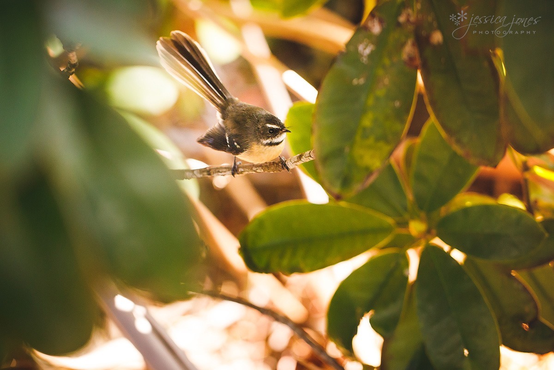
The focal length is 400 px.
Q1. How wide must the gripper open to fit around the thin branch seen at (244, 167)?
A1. 0.7 cm

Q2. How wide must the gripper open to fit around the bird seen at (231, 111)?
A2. 4.7 cm

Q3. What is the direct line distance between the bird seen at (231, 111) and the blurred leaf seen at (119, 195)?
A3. 18.1 cm

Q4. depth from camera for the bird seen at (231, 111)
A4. 33.4 cm

